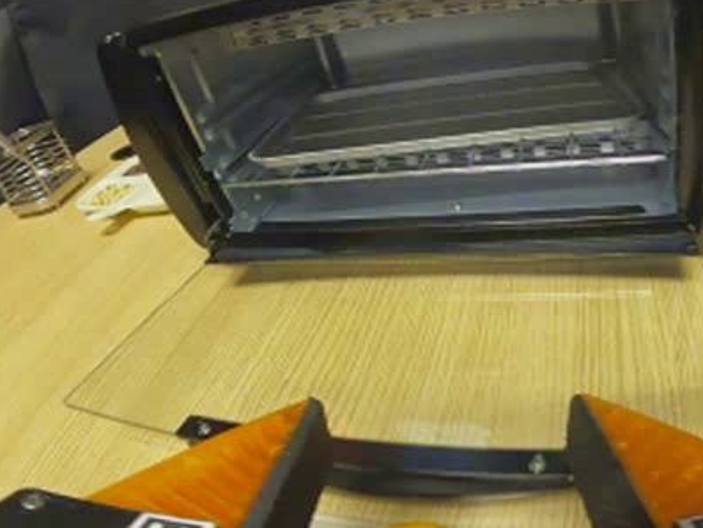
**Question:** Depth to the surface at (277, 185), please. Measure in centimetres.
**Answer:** 36.7

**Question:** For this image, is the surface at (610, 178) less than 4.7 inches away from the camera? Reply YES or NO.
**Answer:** NO

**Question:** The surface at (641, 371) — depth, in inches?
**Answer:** 9.4

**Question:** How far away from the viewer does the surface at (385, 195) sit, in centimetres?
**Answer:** 34.6

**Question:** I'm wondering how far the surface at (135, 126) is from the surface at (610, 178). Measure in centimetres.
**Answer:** 27.1

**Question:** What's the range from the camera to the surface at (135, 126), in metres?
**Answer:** 0.320

